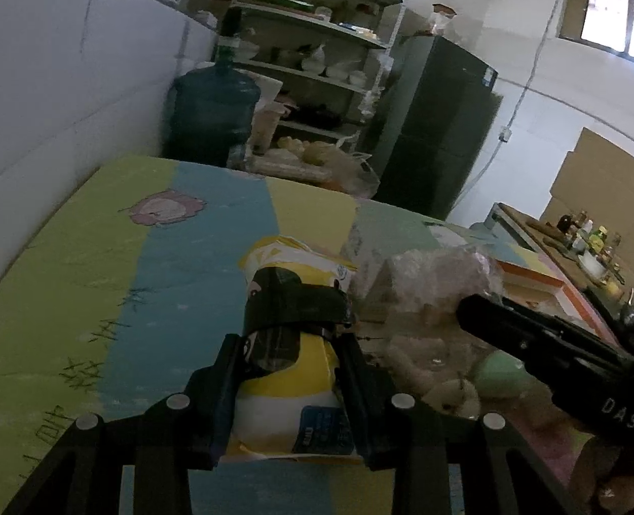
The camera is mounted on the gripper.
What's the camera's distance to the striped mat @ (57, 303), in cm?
15.9
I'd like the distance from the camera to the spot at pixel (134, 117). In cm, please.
46.7
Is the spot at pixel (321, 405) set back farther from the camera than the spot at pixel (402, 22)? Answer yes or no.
No
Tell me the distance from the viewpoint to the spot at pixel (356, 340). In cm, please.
10.9
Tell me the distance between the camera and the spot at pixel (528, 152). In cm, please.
157.9
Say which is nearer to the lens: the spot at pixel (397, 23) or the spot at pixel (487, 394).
spot at pixel (487, 394)
